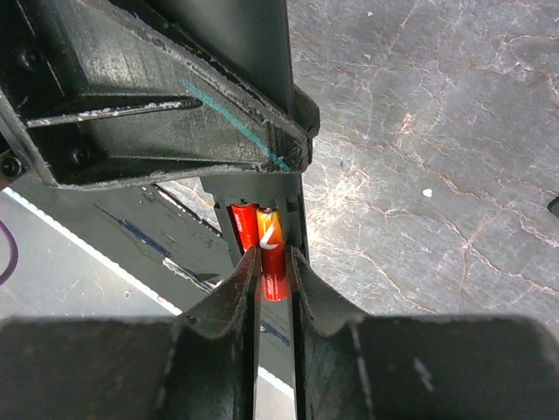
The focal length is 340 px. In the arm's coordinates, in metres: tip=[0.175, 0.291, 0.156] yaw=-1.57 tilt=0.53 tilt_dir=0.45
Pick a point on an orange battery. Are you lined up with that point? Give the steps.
Orange battery: at (272, 245)
Where the gripper would land: (272, 252)
Gap right in the image ~ 0.003 m
Gap up in the image ~ 0.008 m
Image right, in the arm's axes = (cos(yaw), sin(yaw)) = (cos(-1.57), sin(-1.57)) = (0.001, -1.000)
Image up, in the arm's axes = (-sin(yaw), cos(yaw)) = (1.000, 0.001)
Move = gap right * image right + gap up * image up = 0.003 * (0.001, -1.000) + 0.008 * (1.000, 0.001) = (0.008, -0.003) m
Target = tip + move = (0.175, 0.291) + (0.008, -0.003) = (0.183, 0.288) m
Length of the move = sqrt(0.008**2 + (-0.003)**2) = 0.009 m
Lined up (within 0.02 m)? 0.009 < 0.02, so yes
